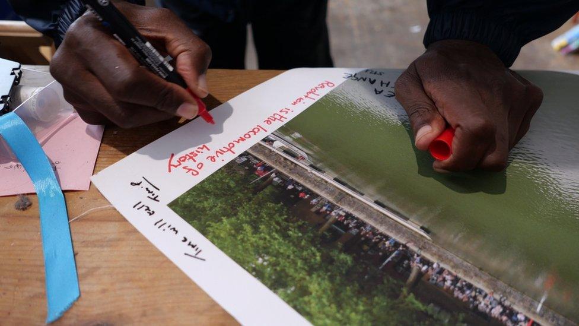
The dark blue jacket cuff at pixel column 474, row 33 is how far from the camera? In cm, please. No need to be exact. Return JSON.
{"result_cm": 40}

